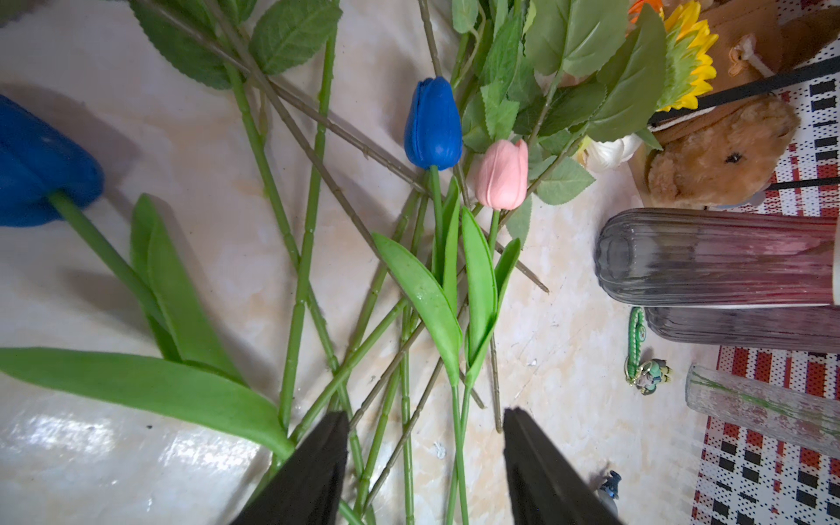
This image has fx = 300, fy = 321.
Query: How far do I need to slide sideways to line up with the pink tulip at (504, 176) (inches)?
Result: To be in line with the pink tulip at (504, 176), the fingertips should slide 2 inches to the right.
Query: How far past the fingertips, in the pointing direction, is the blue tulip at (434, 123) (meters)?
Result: In the gripper's forward direction, the gap from the tips to the blue tulip at (434, 123) measures 0.11 meters.
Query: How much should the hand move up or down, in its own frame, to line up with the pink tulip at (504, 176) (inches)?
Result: For the arm to point straight at the pink tulip at (504, 176), its up/down shift in the end effector's frame is 2 inches up.
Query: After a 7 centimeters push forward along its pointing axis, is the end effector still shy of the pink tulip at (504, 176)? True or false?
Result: True
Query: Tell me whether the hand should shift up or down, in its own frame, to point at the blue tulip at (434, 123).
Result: In gripper coordinates, the vertical direction toward the blue tulip at (434, 123) is up.
